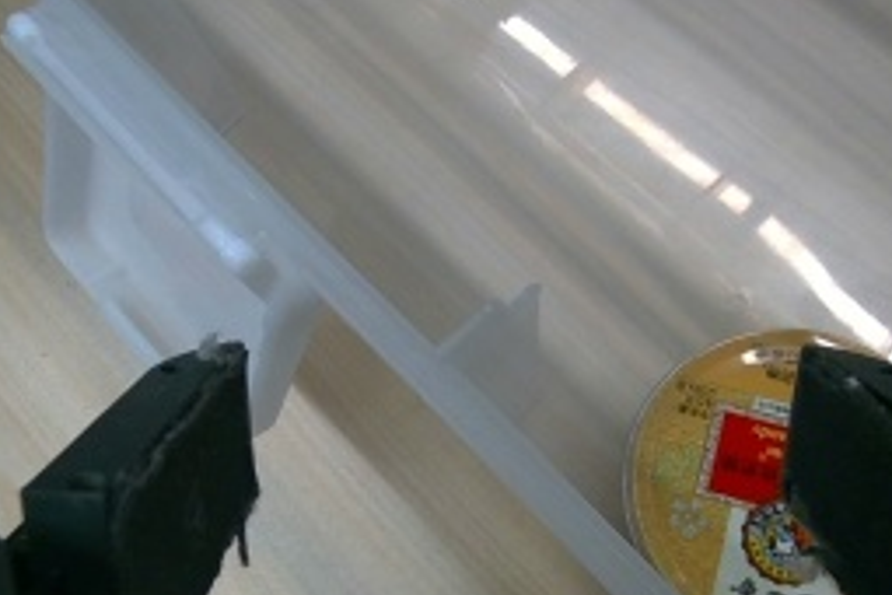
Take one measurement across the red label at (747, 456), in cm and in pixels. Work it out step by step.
Physical span ≈ 1.8 cm
Edges: (741, 499), (754, 416)
Span in the image = √((754 - 741)² + (499 - 416)²) = 84 px
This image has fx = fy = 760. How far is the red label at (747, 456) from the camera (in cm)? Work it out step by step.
Depth = focal length × physical span / span in the image = 760 × 1.8 / 84 = 16.3 cm
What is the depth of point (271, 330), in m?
0.118
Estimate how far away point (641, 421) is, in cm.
17.0
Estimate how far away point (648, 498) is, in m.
0.163
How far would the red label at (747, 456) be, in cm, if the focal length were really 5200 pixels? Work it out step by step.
Depth = focal length × physical span / span in the image = 5200 × 1.8 / 84 = 111.4 cm
